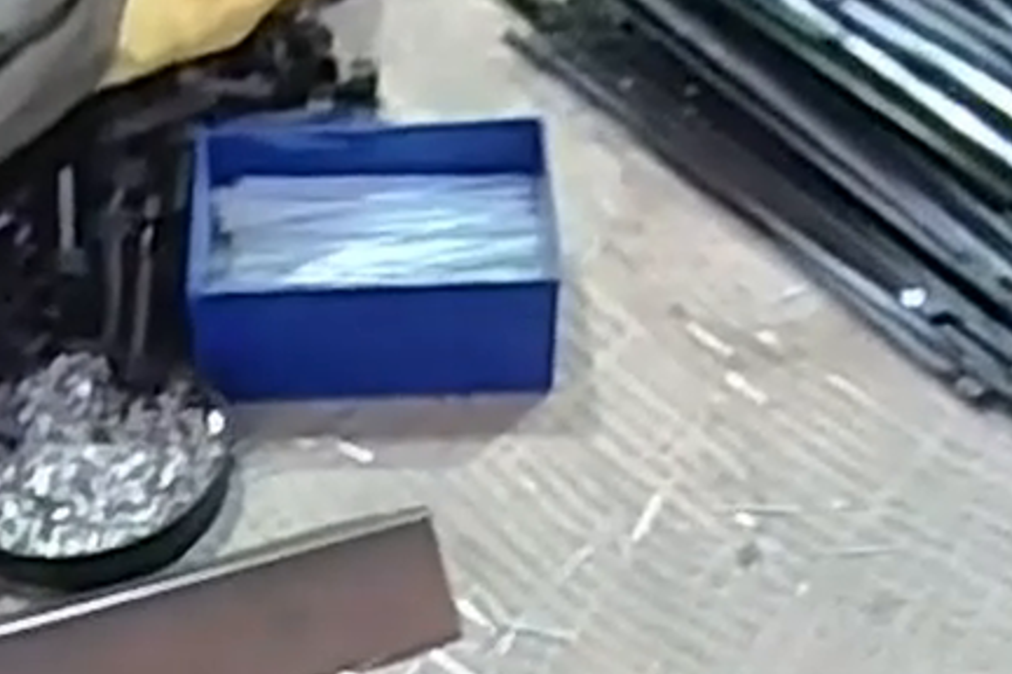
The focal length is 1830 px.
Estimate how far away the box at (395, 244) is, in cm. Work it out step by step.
Opposite edges: (188, 260), (560, 260)
Actual span ≈ 11.4 cm
Span in the image = 560 - 188 = 372 px
Distance from the camera = focal length × actual span / span in the image = 1830 × 11.4 / 372 = 56.1 cm
